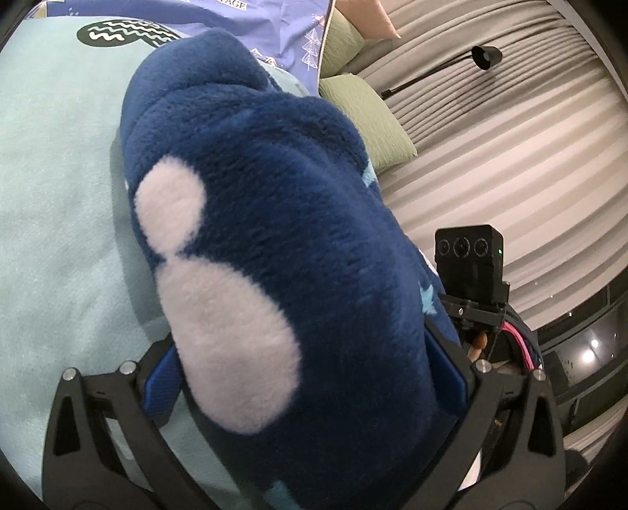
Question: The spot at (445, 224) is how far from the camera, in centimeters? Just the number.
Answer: 104.8

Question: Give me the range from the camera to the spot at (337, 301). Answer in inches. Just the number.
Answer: 2.6

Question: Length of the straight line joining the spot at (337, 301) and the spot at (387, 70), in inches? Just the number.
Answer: 57.3

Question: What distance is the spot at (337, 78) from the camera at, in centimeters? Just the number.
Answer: 96.9

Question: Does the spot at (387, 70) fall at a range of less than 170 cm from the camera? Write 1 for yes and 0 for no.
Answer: 1

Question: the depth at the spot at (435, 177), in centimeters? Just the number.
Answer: 103.7

